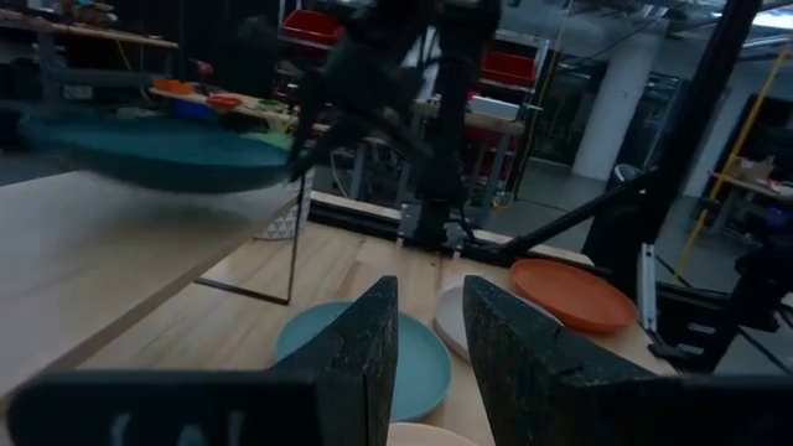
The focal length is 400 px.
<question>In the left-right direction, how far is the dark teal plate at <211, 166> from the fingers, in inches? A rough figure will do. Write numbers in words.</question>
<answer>left: six inches</answer>
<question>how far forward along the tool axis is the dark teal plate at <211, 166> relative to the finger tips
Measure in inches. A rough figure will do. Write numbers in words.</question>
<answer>eight inches</answer>
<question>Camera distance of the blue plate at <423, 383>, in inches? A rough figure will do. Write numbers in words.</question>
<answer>sixteen inches</answer>
